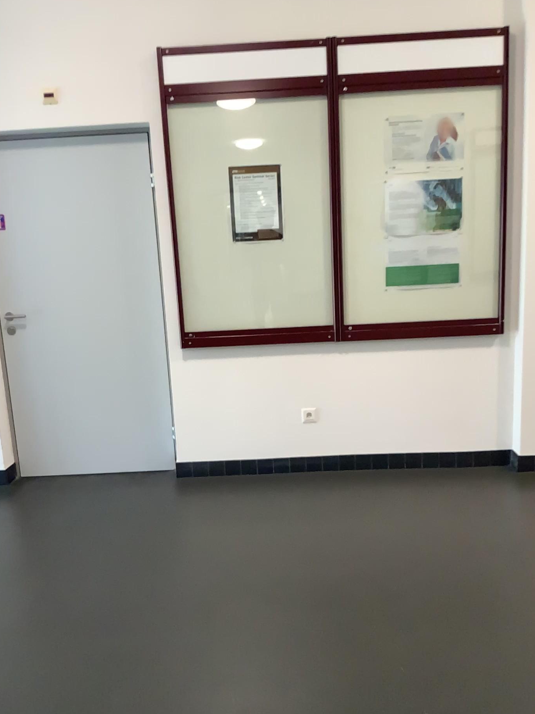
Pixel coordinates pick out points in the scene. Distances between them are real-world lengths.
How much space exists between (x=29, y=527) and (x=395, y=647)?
1973 millimetres

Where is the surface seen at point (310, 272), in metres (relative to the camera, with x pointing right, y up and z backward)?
(0.24, 0.48, -3.52)

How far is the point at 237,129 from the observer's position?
3.38 metres

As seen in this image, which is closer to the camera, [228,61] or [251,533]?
[251,533]

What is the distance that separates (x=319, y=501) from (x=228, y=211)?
5.43 ft

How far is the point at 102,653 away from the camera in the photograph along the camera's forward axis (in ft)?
7.16

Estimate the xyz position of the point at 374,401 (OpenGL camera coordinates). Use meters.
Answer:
(0.63, -0.26, -3.68)

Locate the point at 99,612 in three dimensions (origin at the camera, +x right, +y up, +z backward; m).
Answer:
(-0.65, -0.99, -2.42)

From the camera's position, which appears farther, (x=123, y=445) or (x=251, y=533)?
(x=123, y=445)

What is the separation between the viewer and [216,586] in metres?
2.56

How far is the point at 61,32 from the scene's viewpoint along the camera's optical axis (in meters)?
3.31

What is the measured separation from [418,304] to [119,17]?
223 cm

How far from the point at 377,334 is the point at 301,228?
74 cm

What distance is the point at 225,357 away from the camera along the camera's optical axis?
3642 millimetres

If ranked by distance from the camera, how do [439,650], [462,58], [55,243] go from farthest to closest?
[55,243], [462,58], [439,650]

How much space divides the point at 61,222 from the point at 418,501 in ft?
8.29

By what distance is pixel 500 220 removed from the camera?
3.44 metres

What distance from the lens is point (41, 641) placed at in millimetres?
2265

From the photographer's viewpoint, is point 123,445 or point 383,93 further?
point 123,445

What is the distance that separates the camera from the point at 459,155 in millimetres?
3367

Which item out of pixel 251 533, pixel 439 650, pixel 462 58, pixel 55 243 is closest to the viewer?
pixel 439 650

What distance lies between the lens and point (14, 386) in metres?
3.80

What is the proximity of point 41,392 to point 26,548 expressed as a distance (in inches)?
43.3
